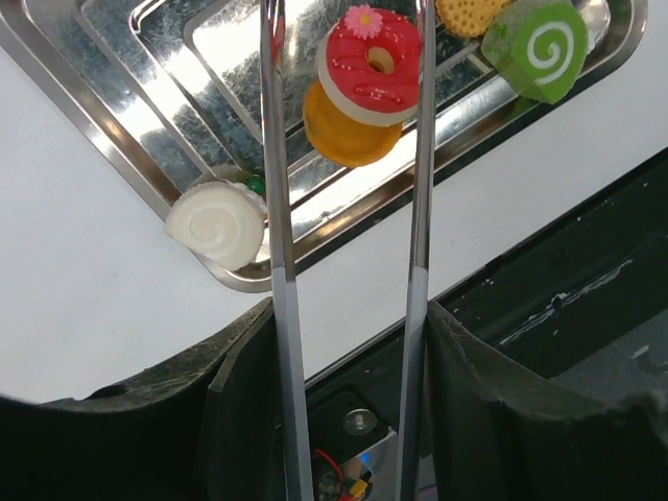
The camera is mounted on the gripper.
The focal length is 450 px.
If the image were flipped top-to-bottom, would the green swirl roll near (x=533, y=47) lie to the right or left of the red donut?
Answer:
right
Which direction, left or right, would you tug the steel tray near (x=143, y=65) to get it farther from the middle of the image?
Answer:
left
Which way should a wrist camera swing, left or right, to re-center its view from the orange round sweet to the green swirl roll near (x=533, y=47)?
Answer:
right
To crop the white swirl roll near (x=217, y=214) out of this picture while leaving the red donut in, which edge, right or left, should the crop come from?
Answer:
left
Moving from the orange round sweet to the white swirl roll near (x=217, y=214), does the horizontal pixel coordinate increase?
Answer:
no
